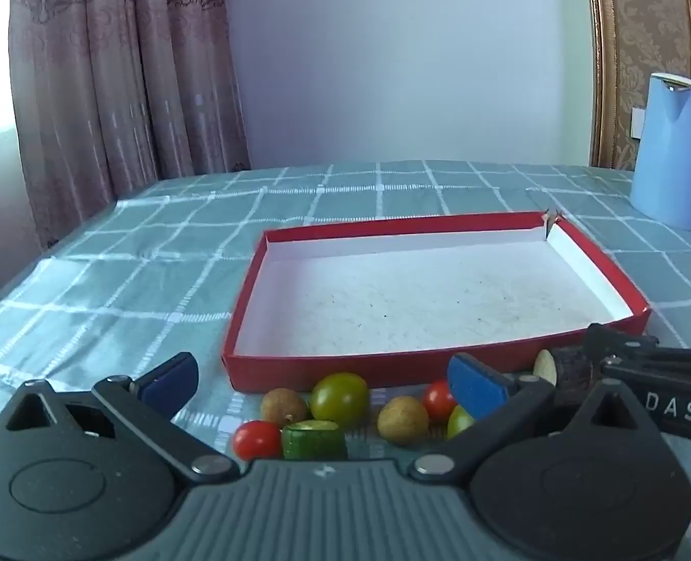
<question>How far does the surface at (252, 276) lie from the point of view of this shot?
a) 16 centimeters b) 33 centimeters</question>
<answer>b</answer>
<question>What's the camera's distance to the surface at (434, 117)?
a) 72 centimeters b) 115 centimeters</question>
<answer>b</answer>
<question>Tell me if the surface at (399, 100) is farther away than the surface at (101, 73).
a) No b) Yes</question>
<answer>b</answer>
